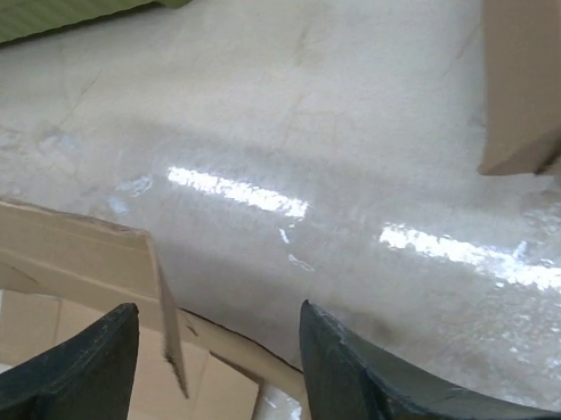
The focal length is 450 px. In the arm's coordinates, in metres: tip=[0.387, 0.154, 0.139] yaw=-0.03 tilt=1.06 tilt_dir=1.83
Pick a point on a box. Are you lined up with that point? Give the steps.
Box: pixel (529, 13)
Spot straight below the gripper: (313, 311)
Gap right in the image ≈ 0.094 m
Gap up in the image ≈ 0.088 m
Image right, in the arm's axes = (cos(yaw), sin(yaw)) = (cos(-0.03), sin(-0.03)) = (1.000, -0.030)
Image up, in the arm's axes = (-sin(yaw), cos(yaw)) = (0.030, 1.000)
Move = gap right × image right + gap up × image up = 0.094 × (1.000, -0.030) + 0.088 × (0.030, 1.000) = (0.097, 0.085) m
New position = tip + move = (0.387, 0.154) + (0.097, 0.085) = (0.484, 0.239) m
Distance to move = √(0.097² + 0.085²) = 0.129 m
Lined up (within 0.02 m)? 0.129 ≥ 0.02, so no
